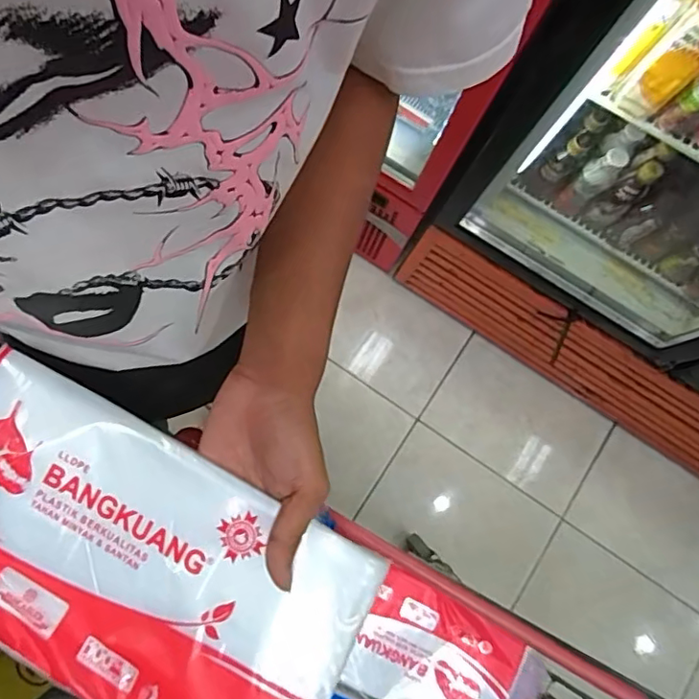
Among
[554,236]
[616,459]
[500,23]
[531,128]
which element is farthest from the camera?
[616,459]

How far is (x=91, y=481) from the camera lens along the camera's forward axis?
1.144 ft

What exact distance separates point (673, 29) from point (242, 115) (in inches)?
26.52

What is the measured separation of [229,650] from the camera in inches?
12.99

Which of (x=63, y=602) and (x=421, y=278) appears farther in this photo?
(x=421, y=278)

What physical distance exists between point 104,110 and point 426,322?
49.00 inches

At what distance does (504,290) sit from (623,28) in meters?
0.589

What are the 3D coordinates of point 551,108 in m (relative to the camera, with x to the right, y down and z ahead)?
(0.260, -0.318, 0.786)

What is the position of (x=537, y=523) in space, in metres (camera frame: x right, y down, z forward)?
(0.419, 0.395, 1.384)

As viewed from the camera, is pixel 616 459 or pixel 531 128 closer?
pixel 531 128

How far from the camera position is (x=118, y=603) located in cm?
34.1

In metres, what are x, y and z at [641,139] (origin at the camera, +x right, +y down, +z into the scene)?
(0.446, -0.328, 0.950)

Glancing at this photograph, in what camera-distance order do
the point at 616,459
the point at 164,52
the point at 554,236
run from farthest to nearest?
the point at 616,459 > the point at 554,236 > the point at 164,52

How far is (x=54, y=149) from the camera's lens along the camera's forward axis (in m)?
0.248

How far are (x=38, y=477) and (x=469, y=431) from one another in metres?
1.177

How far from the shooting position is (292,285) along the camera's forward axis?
353 millimetres

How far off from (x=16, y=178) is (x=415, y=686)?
23.04 inches

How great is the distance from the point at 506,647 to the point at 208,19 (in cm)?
61.3

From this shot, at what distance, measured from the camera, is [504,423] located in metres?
1.436

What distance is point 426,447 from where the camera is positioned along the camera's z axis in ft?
4.583

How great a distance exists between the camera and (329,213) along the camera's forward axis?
0.360 meters

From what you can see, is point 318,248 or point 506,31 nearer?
point 506,31

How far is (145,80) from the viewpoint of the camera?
22.2 cm
